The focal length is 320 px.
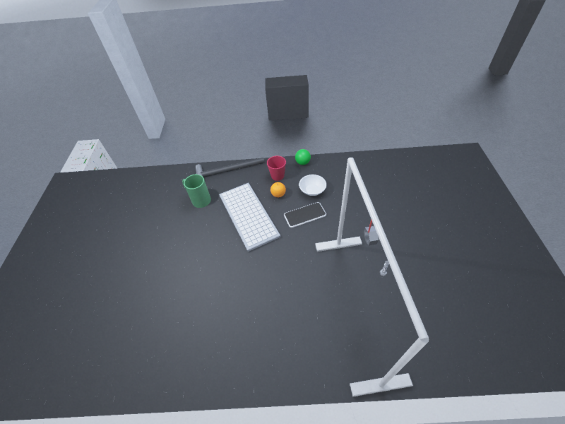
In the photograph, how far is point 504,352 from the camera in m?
0.88

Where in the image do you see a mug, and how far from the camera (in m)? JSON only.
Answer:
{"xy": [197, 193], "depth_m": 1.205}

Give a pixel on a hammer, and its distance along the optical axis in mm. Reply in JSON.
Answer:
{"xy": [228, 167], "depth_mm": 1368}

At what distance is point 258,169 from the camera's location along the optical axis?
1385 mm

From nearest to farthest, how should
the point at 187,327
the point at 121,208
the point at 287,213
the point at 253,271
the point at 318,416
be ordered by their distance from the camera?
1. the point at 318,416
2. the point at 187,327
3. the point at 253,271
4. the point at 287,213
5. the point at 121,208

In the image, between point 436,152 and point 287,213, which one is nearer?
point 287,213

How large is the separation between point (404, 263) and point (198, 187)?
0.78 m

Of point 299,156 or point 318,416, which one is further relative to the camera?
point 299,156

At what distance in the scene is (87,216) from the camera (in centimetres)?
127.6

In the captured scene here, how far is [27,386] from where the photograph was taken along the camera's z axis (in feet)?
2.94

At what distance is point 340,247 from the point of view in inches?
43.66

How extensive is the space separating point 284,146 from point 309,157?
1365mm

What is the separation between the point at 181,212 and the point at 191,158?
150.6cm

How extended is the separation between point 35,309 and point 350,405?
114.6 centimetres

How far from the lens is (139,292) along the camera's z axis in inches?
41.52

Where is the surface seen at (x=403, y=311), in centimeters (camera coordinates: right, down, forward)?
(36.7, 30.1, 96.4)

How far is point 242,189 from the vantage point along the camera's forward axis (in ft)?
4.24

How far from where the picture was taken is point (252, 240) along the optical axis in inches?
44.86

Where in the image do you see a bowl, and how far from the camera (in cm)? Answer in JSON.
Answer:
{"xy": [312, 184], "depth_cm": 130.3}

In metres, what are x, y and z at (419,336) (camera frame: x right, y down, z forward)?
(0.229, 0.207, 0.531)

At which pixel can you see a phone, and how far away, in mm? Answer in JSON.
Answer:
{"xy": [304, 215], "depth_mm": 1203}
